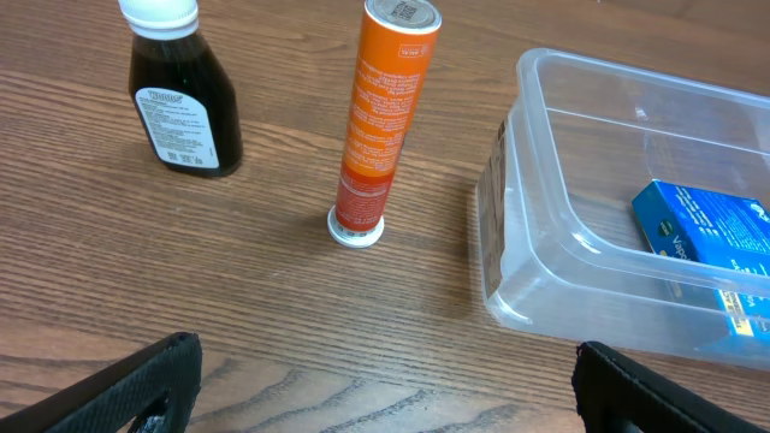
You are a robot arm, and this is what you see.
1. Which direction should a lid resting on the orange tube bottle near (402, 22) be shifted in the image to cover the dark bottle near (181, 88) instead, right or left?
Left
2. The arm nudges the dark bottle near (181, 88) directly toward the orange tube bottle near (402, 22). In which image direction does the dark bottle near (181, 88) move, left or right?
Right
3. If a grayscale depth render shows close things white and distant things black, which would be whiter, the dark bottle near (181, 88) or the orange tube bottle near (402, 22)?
The orange tube bottle
